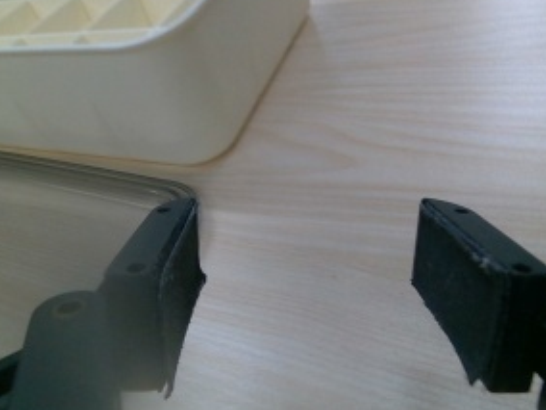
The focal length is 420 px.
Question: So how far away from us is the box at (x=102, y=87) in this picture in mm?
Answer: 190 mm or so.

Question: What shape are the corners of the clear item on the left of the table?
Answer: Rounded

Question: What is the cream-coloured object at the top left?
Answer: It looks like a plastic tray or container divided into small compartments.

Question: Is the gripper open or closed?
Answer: Open

